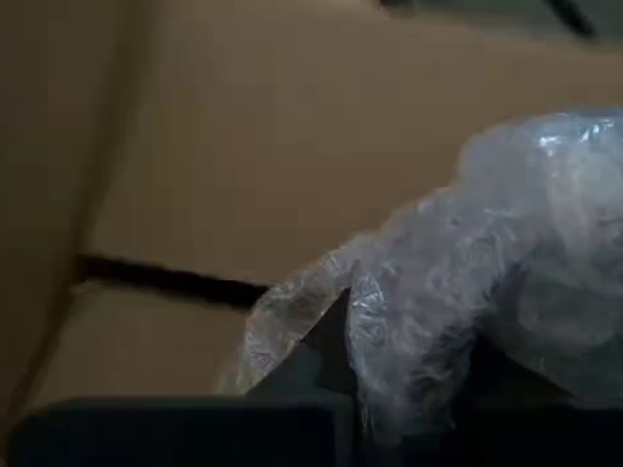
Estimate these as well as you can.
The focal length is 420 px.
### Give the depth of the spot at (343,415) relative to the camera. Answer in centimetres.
3.4

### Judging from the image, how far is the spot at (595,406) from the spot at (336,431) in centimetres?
2.1

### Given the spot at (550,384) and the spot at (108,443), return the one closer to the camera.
spot at (108,443)

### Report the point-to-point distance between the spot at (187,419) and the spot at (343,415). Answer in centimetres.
1.2

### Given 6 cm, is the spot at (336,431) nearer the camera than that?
Yep.

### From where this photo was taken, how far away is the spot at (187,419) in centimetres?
3.4

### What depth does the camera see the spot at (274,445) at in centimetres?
3.4

